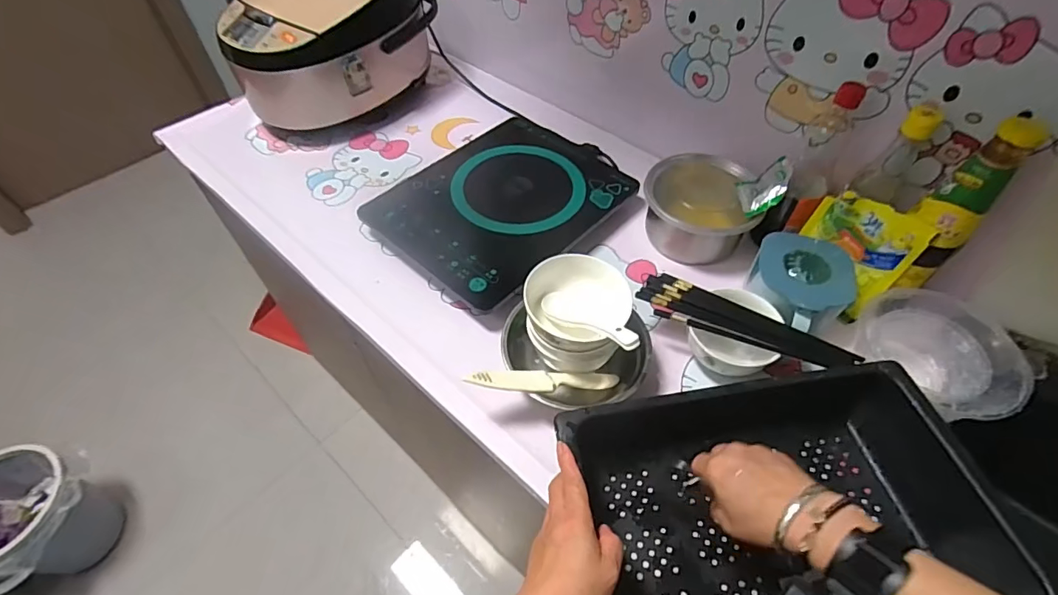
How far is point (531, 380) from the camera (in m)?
0.540
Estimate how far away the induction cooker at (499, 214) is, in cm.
75.9
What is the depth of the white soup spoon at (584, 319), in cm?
52.8
